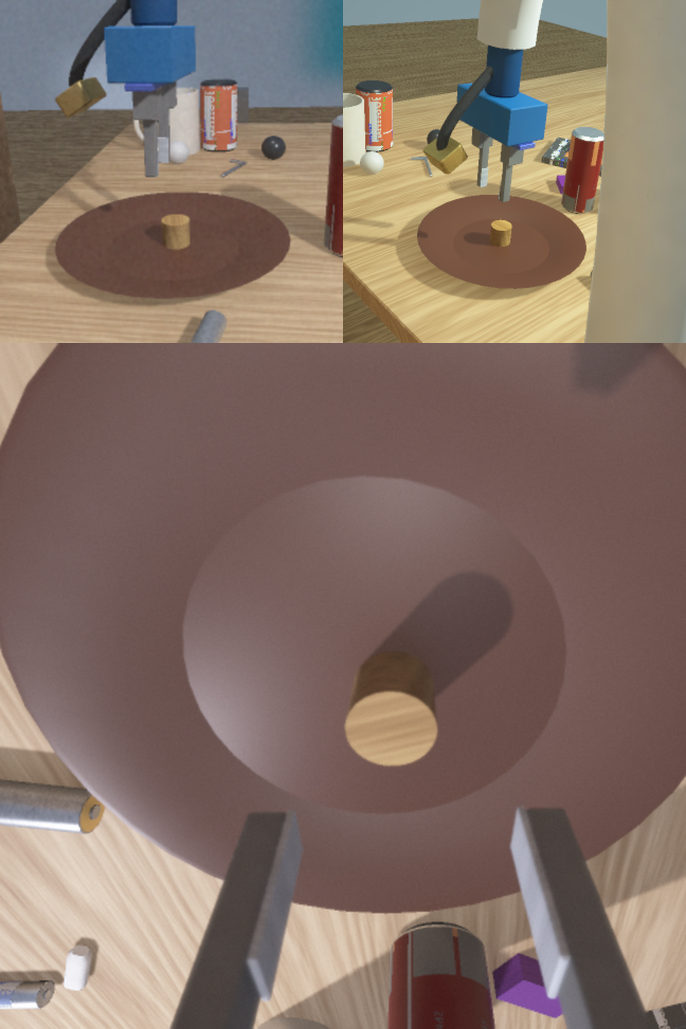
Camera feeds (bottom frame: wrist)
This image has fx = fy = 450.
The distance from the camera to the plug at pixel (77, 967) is 28.8 cm.
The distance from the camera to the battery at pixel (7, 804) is 20.5 cm.
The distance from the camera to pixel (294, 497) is 13.5 cm.
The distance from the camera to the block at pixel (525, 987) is 24.3 cm.
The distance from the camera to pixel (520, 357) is 10.0 cm.
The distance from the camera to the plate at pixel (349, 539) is 13.9 cm.
